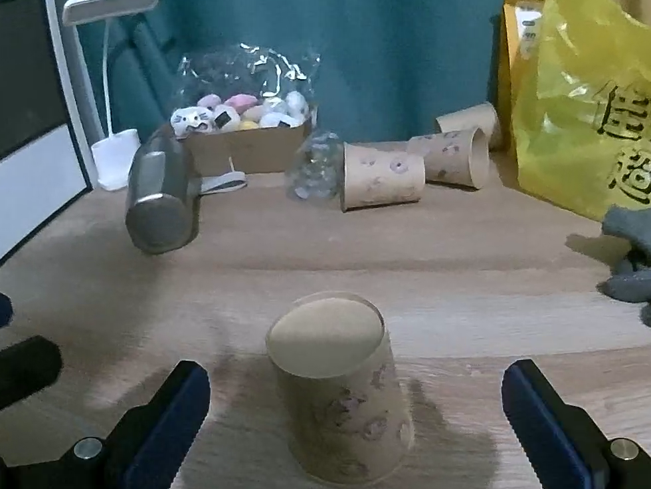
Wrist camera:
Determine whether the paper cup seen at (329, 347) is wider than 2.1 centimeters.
Yes
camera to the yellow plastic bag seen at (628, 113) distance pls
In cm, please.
Approx. 33.4 centimeters
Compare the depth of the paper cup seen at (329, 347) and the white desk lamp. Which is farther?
The white desk lamp
